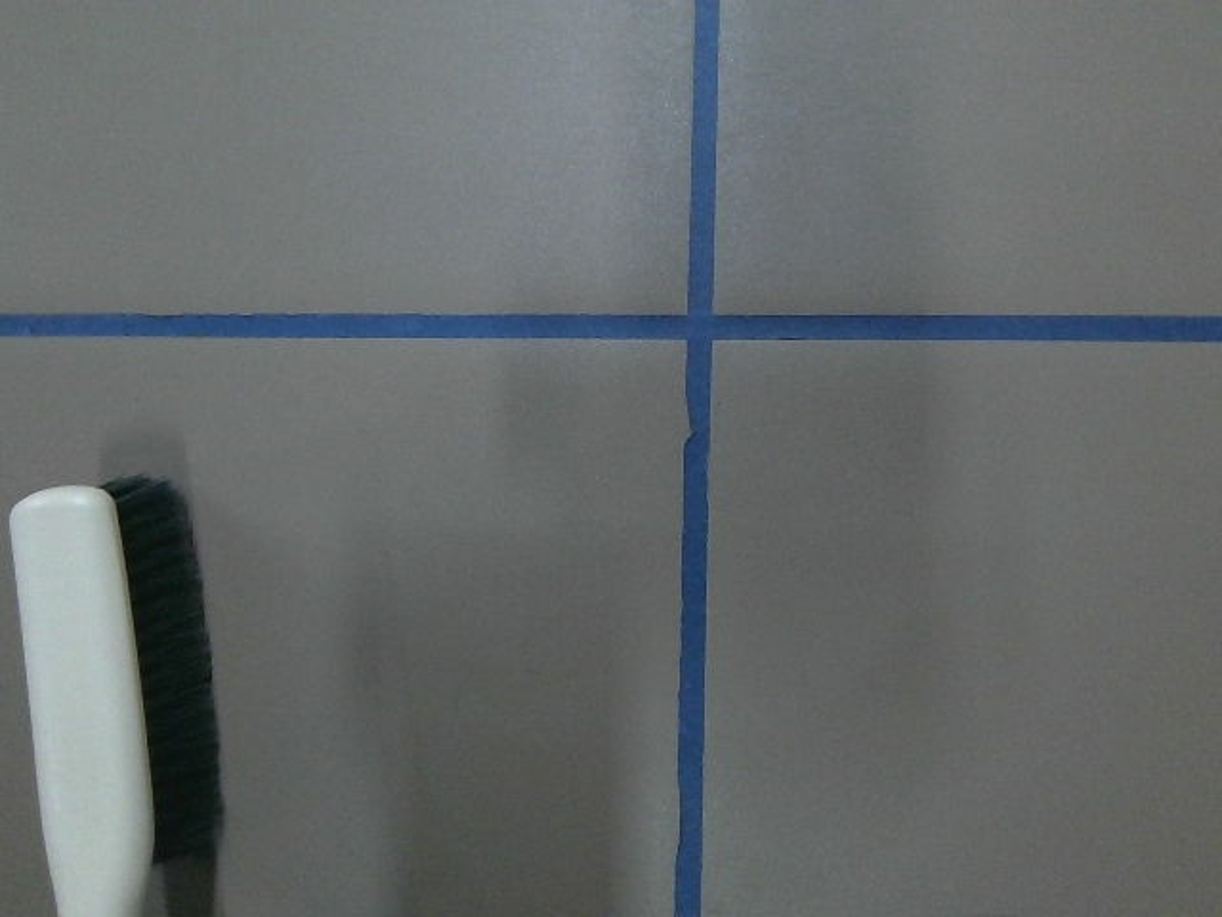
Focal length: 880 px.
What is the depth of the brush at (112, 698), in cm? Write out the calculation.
True size ≈ 6.5 cm
Opposite edges: (31, 707), (211, 688)
Size in pixels = sqrt((211 - 31)^2 + (707 - 688)^2) = 181 px
Depth = focal length * true size / size in pixels = 880 * 6.5 / 181 = 31.6 cm
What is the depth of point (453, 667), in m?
0.350
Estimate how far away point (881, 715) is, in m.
0.334
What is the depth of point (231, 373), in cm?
36.8
